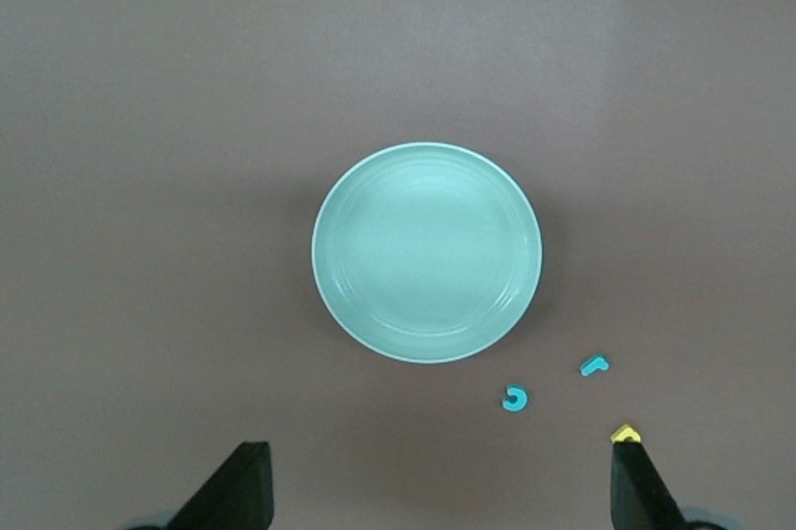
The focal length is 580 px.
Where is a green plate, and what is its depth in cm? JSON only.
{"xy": [426, 236], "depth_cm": 51.6}
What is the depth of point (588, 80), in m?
0.496
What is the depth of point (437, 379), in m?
0.553
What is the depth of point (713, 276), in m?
0.542
